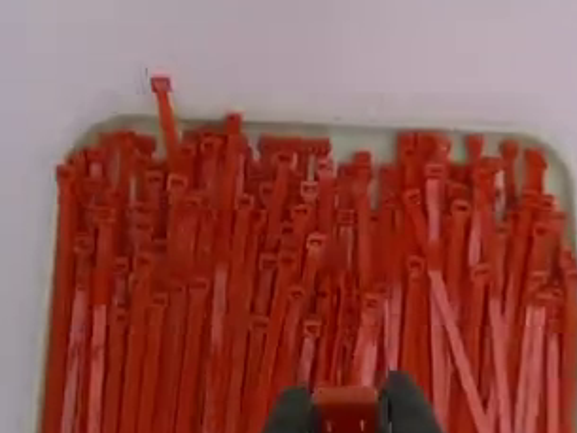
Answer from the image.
### If I'm looking through this camera, how far away is pixel 167,246?
It's about 361 mm away.

### So how far away from us is pixel 345,229 in this picture?
Approximately 374 mm.

### Estimate the true distance between pixel 282,150 and pixel 178,84.
Just about 66 mm.

### Looking at this photo, what's the depth of pixel 286,358?
Roughly 358 mm.

### what is distance of pixel 560,246 to the camera
Depth: 376 mm.

### what is distance of pixel 178,84 to the camera
390 mm, roughly.

### Looking at this photo, what's the depth of pixel 328,208?
It's about 373 mm away.

### What is the distance between pixel 345,229 and pixel 286,358, measured point to point?
Straight line: 69 mm.

